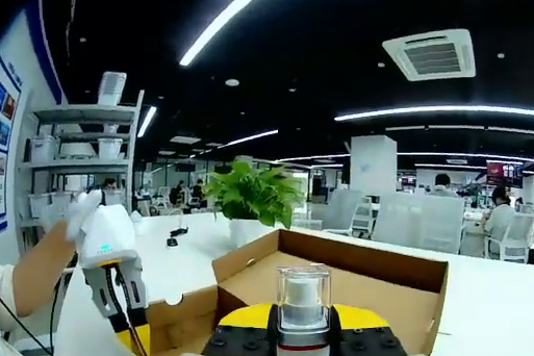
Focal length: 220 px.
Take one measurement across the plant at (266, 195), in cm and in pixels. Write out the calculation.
Real size ≈ 37.0 cm
Edge pixels: (207, 185), (301, 201)
Apparent size = sqrt((301 - 207)^2 + (201 - 185)^2) = 95 px
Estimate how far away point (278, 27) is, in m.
1.73
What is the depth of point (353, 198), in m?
1.94
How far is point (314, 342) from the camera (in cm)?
9.0
